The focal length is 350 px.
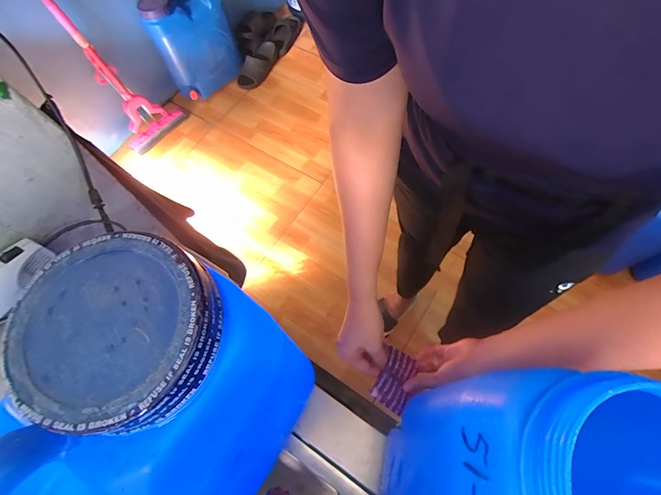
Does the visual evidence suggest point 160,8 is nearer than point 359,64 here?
No

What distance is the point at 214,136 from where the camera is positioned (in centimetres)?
157.1

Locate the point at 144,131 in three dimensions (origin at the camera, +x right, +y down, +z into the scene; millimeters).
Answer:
(-806, -504, 1529)

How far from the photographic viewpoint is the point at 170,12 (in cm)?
130.1

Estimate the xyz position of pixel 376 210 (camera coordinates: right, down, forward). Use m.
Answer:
(0.055, -0.045, 0.426)

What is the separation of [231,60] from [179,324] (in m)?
1.70

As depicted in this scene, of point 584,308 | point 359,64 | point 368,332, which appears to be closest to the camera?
point 359,64

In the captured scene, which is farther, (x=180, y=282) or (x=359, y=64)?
(x=359, y=64)

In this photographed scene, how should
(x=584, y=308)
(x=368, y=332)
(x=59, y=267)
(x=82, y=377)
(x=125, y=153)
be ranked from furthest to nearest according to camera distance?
(x=125, y=153), (x=368, y=332), (x=584, y=308), (x=59, y=267), (x=82, y=377)

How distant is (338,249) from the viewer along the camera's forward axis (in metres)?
1.35

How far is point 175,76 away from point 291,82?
51.5cm

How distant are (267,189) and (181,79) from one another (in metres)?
0.61

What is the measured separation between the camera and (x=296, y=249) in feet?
4.42

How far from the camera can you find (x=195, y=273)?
0.22m

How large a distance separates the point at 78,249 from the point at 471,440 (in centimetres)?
27.9

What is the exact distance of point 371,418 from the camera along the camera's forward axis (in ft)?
3.38

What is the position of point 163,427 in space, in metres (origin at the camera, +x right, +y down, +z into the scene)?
(-0.100, 0.107, 0.211)

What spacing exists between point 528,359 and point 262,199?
117.0 centimetres

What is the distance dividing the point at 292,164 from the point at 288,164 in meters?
0.02

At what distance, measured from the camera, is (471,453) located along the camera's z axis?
22.3 cm

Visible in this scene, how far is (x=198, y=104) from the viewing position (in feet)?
5.77

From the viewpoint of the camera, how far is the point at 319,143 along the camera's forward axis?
4.945 feet

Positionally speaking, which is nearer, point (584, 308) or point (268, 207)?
point (584, 308)
